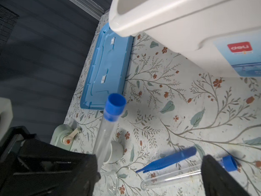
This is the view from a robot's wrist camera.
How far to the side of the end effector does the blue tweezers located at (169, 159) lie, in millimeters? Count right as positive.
34
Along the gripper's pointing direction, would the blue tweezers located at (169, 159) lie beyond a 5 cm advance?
yes
